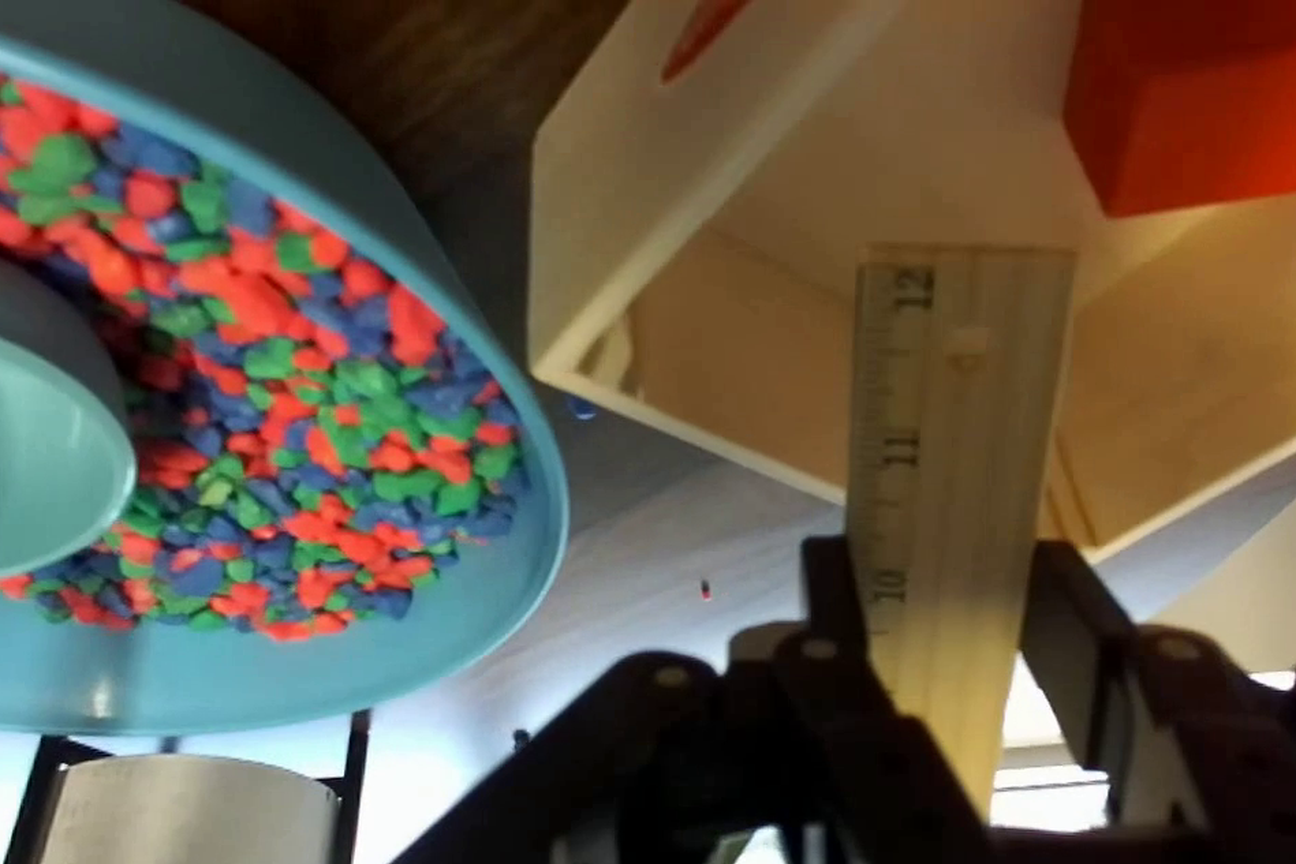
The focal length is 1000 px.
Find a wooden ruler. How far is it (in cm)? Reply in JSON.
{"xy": [960, 305], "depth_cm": 13.6}
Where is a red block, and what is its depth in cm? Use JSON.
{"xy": [1240, 97], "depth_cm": 16.6}
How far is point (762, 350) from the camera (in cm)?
19.5
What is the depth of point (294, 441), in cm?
18.6
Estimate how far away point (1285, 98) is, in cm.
16.7
